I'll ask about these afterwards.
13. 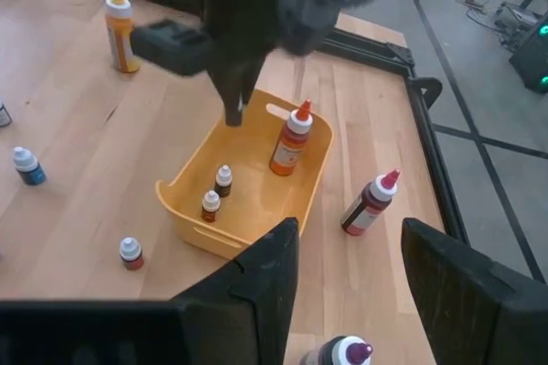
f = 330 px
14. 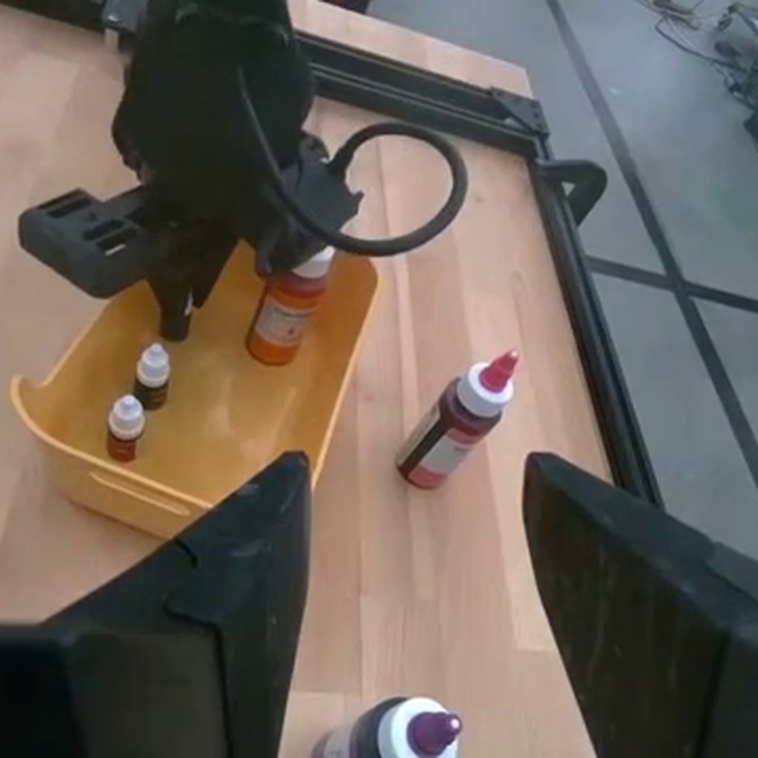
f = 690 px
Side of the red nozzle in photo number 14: right.
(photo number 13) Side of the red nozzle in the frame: right.
